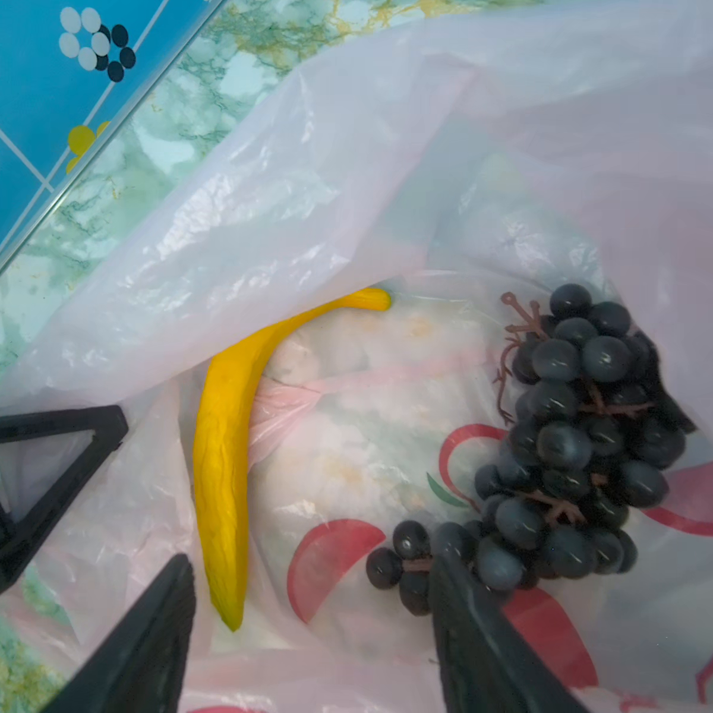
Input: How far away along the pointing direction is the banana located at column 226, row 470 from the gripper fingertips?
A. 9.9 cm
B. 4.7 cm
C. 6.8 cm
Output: A
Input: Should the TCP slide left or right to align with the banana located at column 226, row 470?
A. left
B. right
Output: A
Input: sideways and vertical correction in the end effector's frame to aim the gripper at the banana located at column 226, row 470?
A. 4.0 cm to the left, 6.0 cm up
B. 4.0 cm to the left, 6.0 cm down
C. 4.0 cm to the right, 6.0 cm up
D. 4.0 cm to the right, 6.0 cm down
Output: B
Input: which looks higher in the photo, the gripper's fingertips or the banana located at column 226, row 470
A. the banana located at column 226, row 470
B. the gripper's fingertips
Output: A
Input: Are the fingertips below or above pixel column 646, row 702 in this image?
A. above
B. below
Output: A
